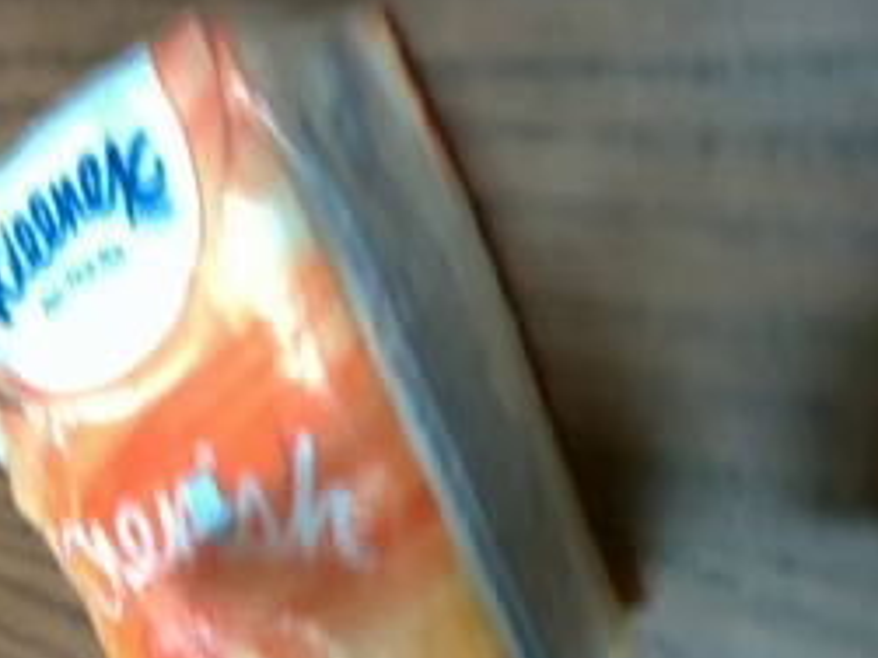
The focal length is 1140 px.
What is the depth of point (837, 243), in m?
0.101
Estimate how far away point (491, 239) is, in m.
0.117
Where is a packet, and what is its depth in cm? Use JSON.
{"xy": [211, 309], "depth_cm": 10.1}
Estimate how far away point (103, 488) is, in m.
0.110
